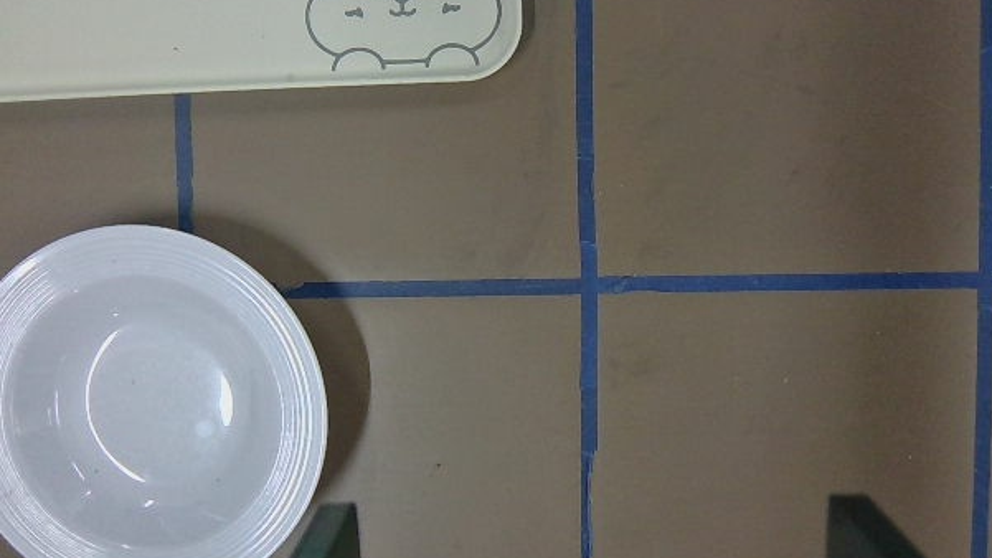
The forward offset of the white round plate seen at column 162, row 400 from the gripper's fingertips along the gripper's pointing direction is 30.3 cm.
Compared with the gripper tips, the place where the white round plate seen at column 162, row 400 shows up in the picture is higher.
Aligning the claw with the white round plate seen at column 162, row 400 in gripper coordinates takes 23.9 cm to the left and 7.5 cm down.
